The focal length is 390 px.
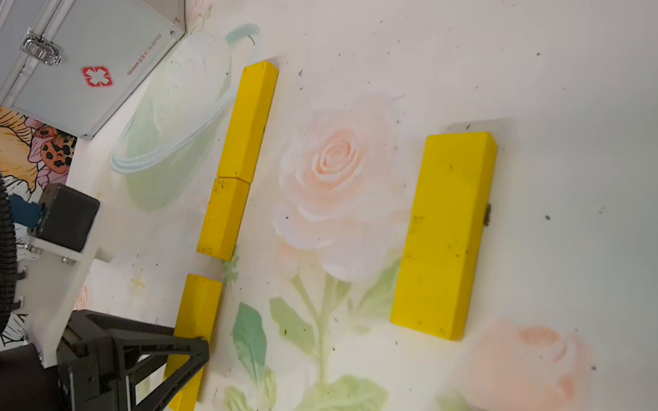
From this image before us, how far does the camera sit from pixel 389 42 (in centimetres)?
26.8

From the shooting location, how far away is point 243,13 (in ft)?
1.261

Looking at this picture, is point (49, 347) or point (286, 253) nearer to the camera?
point (49, 347)

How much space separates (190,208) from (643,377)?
0.314 m

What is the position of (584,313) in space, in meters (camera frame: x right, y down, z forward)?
(0.098, 0.040, 0.172)

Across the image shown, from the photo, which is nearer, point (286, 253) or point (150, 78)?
point (286, 253)

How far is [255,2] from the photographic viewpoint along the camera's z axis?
37.7 centimetres

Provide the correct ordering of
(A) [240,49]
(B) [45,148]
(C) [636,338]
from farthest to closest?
(B) [45,148], (A) [240,49], (C) [636,338]

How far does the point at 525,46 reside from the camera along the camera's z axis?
0.217 metres

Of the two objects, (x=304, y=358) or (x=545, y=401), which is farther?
(x=304, y=358)

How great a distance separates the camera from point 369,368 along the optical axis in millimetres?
212

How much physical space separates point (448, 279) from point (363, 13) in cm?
18.8

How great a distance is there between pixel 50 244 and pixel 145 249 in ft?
0.627

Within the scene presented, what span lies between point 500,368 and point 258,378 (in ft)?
0.475

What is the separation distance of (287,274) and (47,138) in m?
0.610

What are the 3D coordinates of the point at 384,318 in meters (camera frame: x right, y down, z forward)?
(0.028, 0.057, 0.216)

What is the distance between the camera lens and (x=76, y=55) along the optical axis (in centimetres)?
44.1

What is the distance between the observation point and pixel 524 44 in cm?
21.7

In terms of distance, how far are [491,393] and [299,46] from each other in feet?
0.844

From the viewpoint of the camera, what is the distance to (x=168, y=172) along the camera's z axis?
15.49 inches

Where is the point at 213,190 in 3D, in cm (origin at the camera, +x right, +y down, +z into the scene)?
(-9.8, -1.1, 31.5)

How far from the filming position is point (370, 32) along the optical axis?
28.0 cm

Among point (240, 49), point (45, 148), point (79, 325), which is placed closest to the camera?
point (79, 325)
